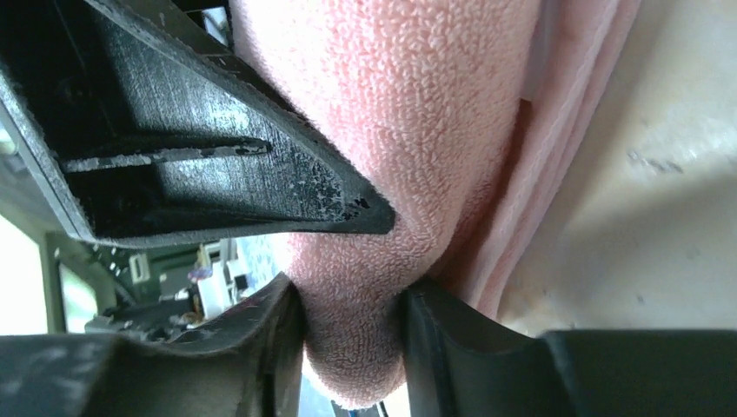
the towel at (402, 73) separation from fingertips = 3.6 in
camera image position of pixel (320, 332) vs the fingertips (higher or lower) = lower
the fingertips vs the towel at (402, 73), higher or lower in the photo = lower
